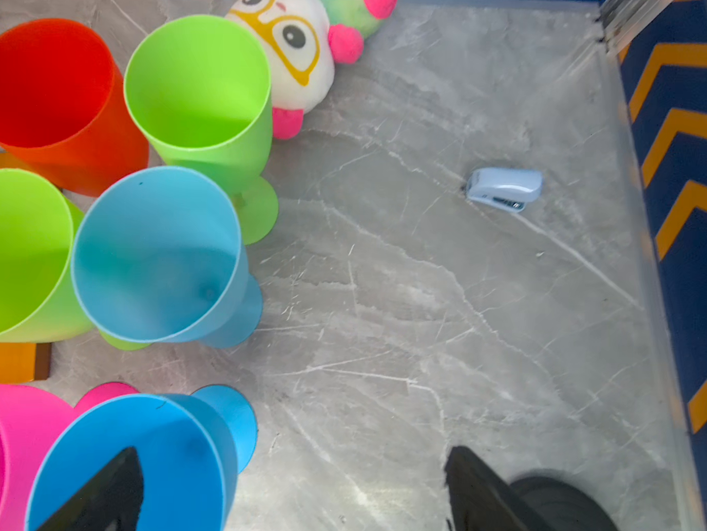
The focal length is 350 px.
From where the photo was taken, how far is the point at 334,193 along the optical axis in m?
0.359

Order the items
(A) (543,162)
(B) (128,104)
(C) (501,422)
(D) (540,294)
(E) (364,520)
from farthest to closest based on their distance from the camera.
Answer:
(A) (543,162)
(D) (540,294)
(C) (501,422)
(E) (364,520)
(B) (128,104)

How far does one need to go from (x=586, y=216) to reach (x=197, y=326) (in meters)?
0.394

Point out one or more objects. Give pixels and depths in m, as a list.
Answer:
- black stand [590,523]: 0.304 m

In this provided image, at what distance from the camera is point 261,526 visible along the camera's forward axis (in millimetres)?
276

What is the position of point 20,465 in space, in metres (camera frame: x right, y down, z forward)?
(-0.147, 0.083, 0.130)

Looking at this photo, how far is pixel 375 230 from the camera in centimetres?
35.6

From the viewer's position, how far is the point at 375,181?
0.370m

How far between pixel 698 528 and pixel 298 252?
398mm

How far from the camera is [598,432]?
34.2 centimetres

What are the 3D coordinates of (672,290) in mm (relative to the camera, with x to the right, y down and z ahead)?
(329, 24, 429)

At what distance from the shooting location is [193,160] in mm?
177

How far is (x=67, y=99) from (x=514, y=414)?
42.7cm

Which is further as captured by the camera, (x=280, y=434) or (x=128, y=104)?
(x=280, y=434)

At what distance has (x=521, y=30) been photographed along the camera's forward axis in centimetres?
44.7

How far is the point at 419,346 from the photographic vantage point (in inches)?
13.18

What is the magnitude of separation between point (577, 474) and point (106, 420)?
0.366 meters

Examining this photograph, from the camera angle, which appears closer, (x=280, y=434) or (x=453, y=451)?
(x=453, y=451)
